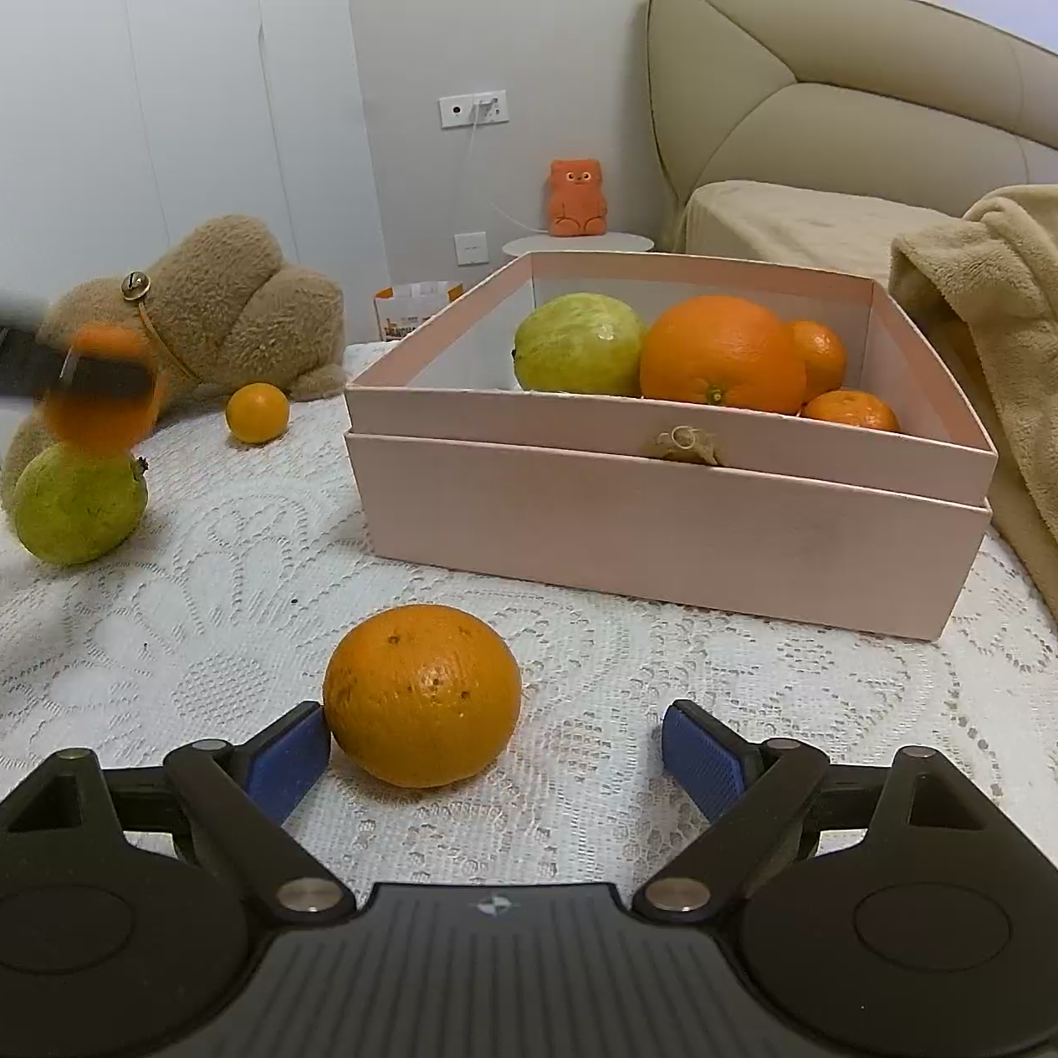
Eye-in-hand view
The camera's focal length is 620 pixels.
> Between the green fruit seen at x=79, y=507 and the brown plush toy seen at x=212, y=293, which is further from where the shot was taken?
The brown plush toy is deeper.
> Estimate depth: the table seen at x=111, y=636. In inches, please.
I'd estimate 8.2 inches.
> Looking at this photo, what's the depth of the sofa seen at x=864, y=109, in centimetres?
The depth is 89.2 centimetres.
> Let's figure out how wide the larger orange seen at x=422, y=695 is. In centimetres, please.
It's about 4.3 centimetres across.
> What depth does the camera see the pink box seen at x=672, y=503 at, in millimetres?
The depth is 170 millimetres.
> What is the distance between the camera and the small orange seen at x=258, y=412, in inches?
I'd say 12.0 inches.
